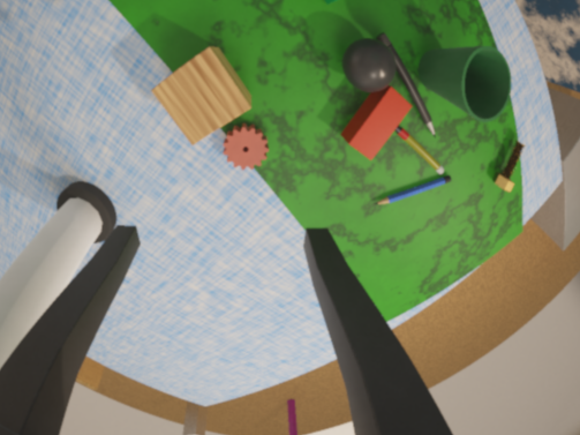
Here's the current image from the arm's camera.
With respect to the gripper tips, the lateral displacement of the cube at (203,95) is 25 millimetres to the left.
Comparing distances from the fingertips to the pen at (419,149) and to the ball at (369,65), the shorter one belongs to the ball.
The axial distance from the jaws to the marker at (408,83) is 191 millimetres.
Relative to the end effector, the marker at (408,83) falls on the right.
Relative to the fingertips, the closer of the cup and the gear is the gear.
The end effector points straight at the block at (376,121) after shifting 137 millimetres to the right and 6 millimetres up.
